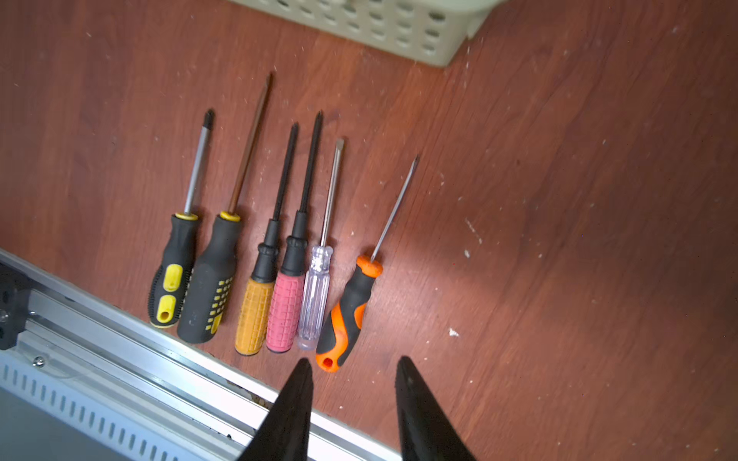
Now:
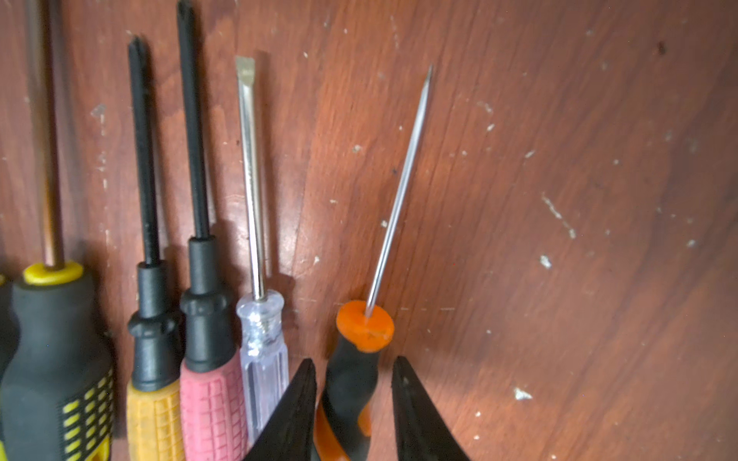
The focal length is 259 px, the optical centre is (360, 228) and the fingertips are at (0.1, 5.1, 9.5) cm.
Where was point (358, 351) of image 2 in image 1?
[364, 274]
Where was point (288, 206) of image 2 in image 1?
[344, 204]
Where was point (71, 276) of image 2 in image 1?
[236, 219]
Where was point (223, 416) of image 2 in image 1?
[293, 302]
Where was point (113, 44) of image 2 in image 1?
[284, 124]
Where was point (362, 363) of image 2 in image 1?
[365, 281]
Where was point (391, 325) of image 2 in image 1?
[382, 270]
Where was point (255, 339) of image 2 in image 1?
[316, 266]
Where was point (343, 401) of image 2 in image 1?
[350, 299]
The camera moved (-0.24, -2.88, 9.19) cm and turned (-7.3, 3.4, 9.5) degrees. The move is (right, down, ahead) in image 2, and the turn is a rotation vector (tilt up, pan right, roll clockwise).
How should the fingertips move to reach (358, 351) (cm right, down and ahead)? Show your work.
Same point in image 1: (364, 274)
Lens distortion: small
With the camera's turn undone = (364, 274) rotated by (7.3, -3.4, -9.5) degrees = (353, 241)
Shift in y = 241 − 351 = -110 px
Pixels from centre = 241 − 228 = 13 px
Depth = (focal length × move down − pixels from centre × move ahead) / shift = (259 × (-2.88) − 13 × 9.19) / (-110) = (-745.92 − 119.47) / (-110) = -865.39 / (-110) = 7.9 cm
Right of the camera ≈ 0.0 cm
Down from the camera ≈ 3.5 cm
From the fingertips = (right, down, depth) − fingertips = (0.0, 3.5, 7.9) − (0.1, 5.1, 9.5) = (-0.1, -1.6, -1.6) cm
Between the fingers? no
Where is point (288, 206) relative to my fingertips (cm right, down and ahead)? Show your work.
Same point in image 1: (344, 204)
Lens distortion: small
With the camera's turn undone = (344, 204) rotated by (7.3, -3.4, -9.5) degrees = (321, 174)
Shift in x = 321 − 288 = 33 px
Pixels from centre = 321 − 360 = -39 px
Depth = (focal length × move right − pixels from centre × move ahead) / shift = (259 × (-0.24) − (-39) × 9.19) / 33 = (-62.16 − (-358.41)) / 33 = 296.25 / 33 = 9.0 cm
Right of the camera = (x − centre x) × depth / focal length = (288 − 360) × 9.0 / 259 = -2.5 cm
Down from the camera = (y − centre y) × depth / focal length = (206 − 228) × 9.0 / 259 = -0.8 cm
From the fingertips = (right, down, depth) − fingertips = (-2.5, -0.8, 9.0) − (0.1, 5.1, 9.5) = (-2.6, -5.9, -0.5) cm
Between the fingers? no
